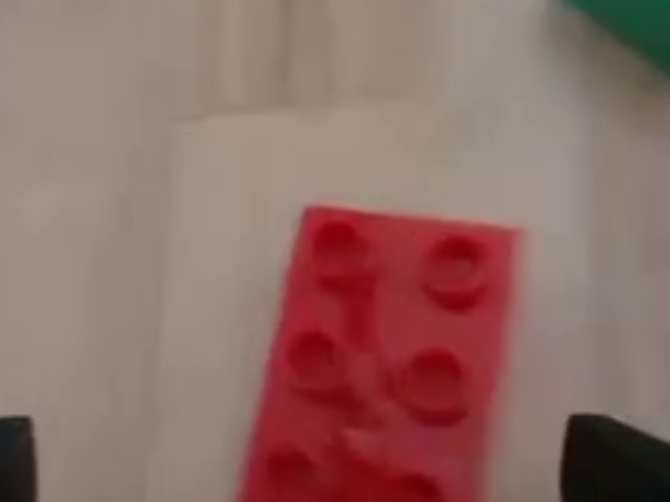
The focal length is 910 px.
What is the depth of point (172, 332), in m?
0.15
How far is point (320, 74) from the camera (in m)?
0.16
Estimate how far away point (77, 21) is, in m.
0.17
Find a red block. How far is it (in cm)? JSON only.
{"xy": [377, 455], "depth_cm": 11.4}
